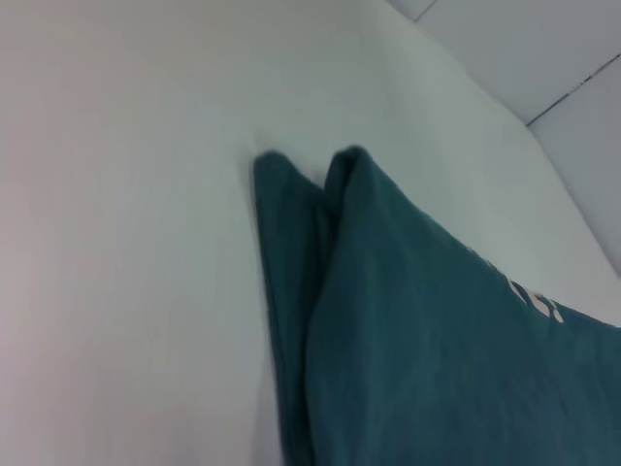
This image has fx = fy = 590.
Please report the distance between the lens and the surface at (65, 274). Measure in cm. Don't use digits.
twenty-two centimetres
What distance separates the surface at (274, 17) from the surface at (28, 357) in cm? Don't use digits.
forty-four centimetres
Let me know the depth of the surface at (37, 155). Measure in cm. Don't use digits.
twenty-four centimetres
